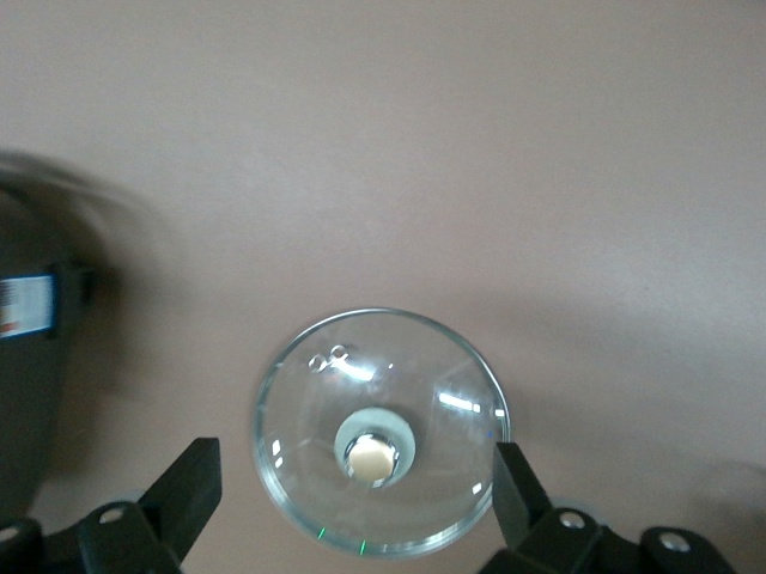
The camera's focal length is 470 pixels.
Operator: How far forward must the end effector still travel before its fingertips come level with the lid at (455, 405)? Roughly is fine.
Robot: roughly 259 millimetres
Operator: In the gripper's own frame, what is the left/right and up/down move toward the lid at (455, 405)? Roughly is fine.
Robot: right: 73 millimetres, then down: 66 millimetres
